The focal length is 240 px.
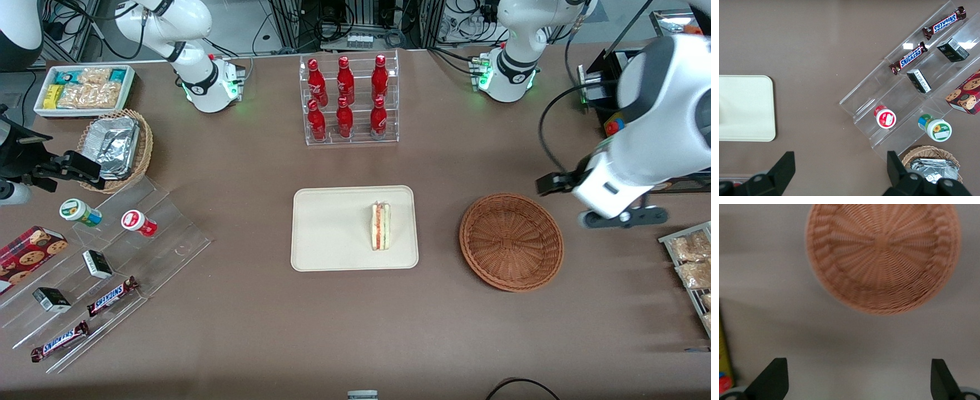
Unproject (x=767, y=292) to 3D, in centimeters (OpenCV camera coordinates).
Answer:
(-19.2, -2.3, 60.4)

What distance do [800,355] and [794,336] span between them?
0.181ft

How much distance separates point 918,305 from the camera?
0.49 metres

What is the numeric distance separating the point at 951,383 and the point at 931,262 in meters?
0.41

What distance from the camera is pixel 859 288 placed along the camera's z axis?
536mm

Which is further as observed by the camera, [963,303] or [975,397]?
[963,303]

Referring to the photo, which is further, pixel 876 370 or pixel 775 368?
pixel 876 370

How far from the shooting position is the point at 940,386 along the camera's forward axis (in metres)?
0.12

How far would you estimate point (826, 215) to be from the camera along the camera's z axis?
0.47 m

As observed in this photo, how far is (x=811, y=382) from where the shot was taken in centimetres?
69.5

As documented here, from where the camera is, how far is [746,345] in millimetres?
679

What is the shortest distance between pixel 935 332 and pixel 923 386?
162 millimetres

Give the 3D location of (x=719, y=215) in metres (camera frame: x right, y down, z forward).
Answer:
(-0.278, -0.186, 0.545)

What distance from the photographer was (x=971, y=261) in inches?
19.07

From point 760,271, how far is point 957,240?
0.43 meters

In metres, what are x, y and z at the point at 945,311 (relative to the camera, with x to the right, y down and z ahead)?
(0.221, 0.023, 0.543)

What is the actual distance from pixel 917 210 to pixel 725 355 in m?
0.59

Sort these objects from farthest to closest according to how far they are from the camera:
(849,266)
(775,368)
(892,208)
1. (849,266)
2. (892,208)
3. (775,368)

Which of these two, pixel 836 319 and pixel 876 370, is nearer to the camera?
pixel 836 319

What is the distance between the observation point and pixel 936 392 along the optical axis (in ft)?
0.43

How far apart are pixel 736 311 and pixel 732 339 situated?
0.279ft

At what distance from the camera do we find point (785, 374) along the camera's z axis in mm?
155

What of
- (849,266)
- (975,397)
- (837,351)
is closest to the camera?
(975,397)
